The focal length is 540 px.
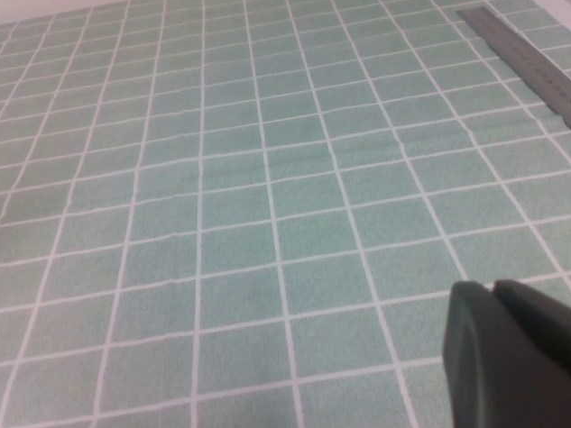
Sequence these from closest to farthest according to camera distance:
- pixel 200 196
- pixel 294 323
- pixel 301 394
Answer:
1. pixel 301 394
2. pixel 294 323
3. pixel 200 196

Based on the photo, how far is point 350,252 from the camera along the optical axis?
1.033 feet

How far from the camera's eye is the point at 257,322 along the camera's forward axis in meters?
0.284

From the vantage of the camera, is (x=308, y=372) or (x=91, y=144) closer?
(x=308, y=372)

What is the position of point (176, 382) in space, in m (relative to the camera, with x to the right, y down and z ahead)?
(-0.053, 0.082, 0.262)

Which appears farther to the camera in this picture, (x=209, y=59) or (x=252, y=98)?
(x=209, y=59)

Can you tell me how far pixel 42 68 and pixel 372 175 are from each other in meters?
0.399

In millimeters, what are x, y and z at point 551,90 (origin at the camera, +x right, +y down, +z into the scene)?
(201, -93, 418)

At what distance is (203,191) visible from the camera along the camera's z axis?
1.234ft

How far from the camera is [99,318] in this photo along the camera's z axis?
0.983ft

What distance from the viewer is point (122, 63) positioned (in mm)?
559

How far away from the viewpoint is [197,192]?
377 millimetres

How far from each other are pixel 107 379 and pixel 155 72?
0.347m

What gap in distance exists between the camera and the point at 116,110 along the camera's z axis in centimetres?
48.3

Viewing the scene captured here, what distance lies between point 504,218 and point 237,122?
8.66 inches

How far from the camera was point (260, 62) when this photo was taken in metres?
0.519

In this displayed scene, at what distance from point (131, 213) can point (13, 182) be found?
0.117 meters

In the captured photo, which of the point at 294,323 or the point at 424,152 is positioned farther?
the point at 424,152

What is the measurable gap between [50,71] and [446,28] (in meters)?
0.399

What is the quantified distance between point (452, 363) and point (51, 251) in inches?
11.76

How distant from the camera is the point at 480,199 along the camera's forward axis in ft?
1.103

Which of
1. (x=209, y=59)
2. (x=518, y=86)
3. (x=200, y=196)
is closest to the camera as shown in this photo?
(x=200, y=196)

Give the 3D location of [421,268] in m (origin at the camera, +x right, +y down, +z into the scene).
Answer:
(0.075, 0.030, 0.300)
